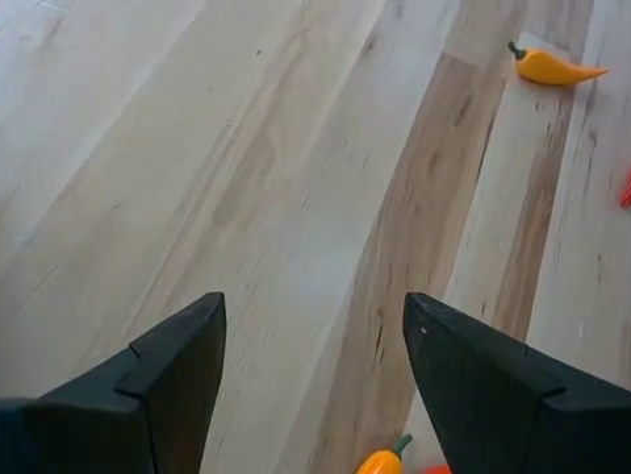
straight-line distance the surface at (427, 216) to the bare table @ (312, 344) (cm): 8.9
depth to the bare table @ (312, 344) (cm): 18.4
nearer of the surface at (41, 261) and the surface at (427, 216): surface at (41, 261)
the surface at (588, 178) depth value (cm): 25.5
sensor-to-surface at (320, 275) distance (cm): 19.6
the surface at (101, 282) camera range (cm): 17.1
